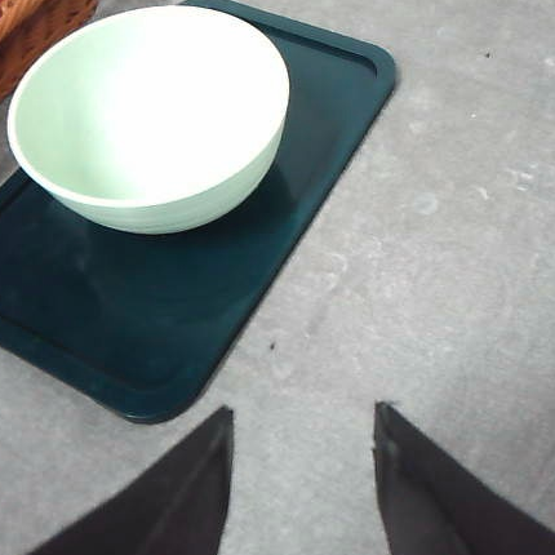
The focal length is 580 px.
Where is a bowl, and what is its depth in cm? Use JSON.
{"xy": [145, 120], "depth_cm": 32.6}
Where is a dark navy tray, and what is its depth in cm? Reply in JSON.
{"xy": [131, 316], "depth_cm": 28.5}
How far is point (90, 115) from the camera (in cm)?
31.0
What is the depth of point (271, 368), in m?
0.274
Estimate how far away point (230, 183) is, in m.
0.256
